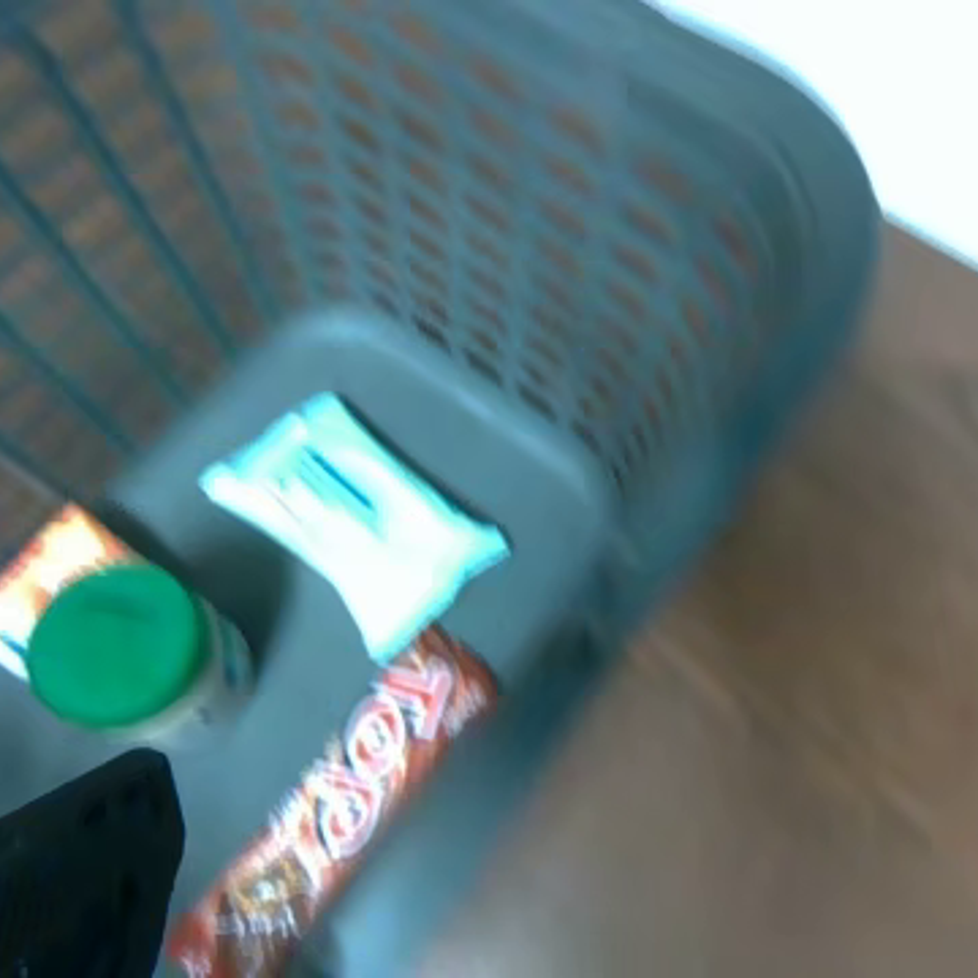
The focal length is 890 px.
To protect a centred gripper from the reddish packet at (243, 927), on which side should a bumper pad go, right or left?
=> Left
Does dragging the basket at (74, 199) rightward take it away from the middle of the image?
=> No
